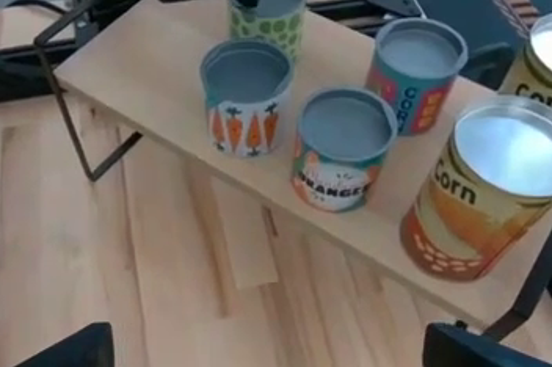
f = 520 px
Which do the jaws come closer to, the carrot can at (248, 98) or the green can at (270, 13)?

It's the carrot can that's closer.

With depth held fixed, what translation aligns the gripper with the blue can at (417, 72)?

About 12.1 cm right and 4.9 cm up.

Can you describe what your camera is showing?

Several toy-like food cans with colourful labels stand on a wooden shelf with dark metal legs, above a light wood surface, with two dark gripper fingertips at the bottom of the view.

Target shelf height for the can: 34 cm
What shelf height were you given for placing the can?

34 cm

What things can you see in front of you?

Cans, a wooden shelf with dark metal legs, a wood surface, gripper fingertips

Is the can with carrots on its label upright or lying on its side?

It is standing upright.

